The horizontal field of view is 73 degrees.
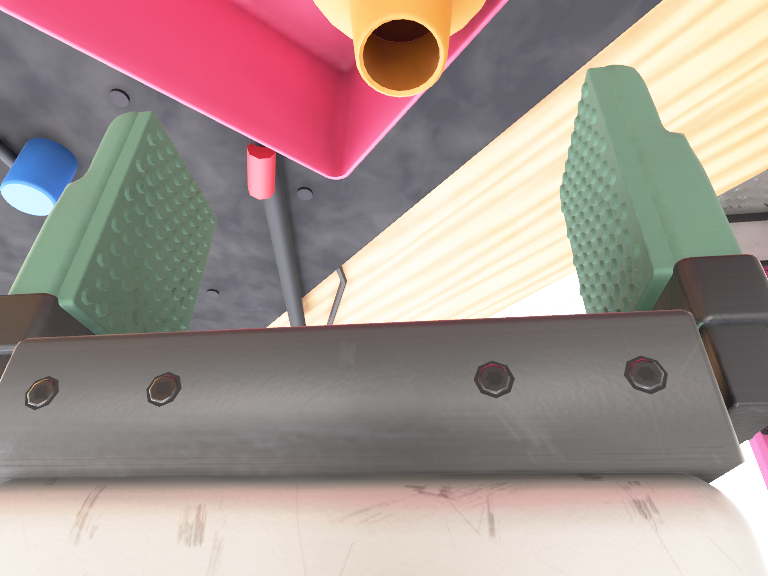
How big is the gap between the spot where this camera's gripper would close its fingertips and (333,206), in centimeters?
35.9

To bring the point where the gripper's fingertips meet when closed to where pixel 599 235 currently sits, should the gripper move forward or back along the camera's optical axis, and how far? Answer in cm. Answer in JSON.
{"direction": "back", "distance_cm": 2.4}

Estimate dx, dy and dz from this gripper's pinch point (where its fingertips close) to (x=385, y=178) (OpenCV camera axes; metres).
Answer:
(0.004, -0.063, 0.323)

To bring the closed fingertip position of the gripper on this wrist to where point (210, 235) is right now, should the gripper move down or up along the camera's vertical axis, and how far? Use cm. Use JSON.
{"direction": "down", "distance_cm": 1.8}

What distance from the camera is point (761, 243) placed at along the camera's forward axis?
1144 millimetres

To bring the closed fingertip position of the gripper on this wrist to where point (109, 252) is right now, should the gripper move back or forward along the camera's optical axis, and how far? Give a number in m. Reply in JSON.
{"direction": "back", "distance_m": 0.028}

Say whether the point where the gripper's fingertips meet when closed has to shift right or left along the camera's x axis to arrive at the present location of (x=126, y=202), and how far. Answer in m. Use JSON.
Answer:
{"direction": "left", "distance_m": 0.050}

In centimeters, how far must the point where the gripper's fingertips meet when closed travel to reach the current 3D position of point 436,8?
4.3

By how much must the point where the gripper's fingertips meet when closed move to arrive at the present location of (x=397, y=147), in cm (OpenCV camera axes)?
(1.4, -8.2, 29.4)

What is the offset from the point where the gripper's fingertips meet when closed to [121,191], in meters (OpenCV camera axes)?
(-0.050, 0.013, -0.023)

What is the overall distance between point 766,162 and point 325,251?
0.41 metres

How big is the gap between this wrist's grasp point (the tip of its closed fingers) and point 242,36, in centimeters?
23.3

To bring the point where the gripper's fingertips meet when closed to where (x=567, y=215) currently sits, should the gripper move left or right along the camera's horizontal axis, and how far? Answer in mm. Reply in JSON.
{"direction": "right", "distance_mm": 48}

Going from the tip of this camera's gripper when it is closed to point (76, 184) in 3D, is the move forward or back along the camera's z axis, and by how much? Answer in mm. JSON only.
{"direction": "back", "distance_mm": 22}

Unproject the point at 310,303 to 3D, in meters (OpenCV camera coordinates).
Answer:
(-0.091, 0.019, 0.637)

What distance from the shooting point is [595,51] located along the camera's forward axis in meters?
0.35

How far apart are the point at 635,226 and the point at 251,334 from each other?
6.3 cm

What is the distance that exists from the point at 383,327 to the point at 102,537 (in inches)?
1.60

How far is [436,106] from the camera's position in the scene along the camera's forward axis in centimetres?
38.8

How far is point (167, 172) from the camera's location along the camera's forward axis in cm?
12.2
